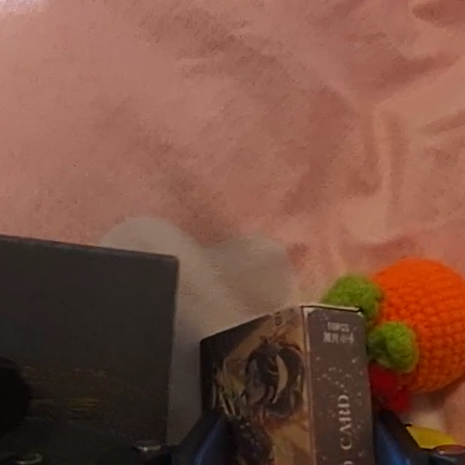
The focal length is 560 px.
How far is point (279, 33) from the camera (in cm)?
18.9
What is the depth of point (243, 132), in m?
0.186
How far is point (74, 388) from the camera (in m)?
0.127
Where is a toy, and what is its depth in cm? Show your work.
Location: (424, 315)
Endpoints: (384, 267), (446, 386)
Size in pixels = sqrt((446 - 384)**2 + (386 - 267)**2) = 134 px
Real size ~ 4.0 cm
Distance from the camera = focal length * real size / size in pixels = 560 * 4.0 / 134 = 16.7 cm
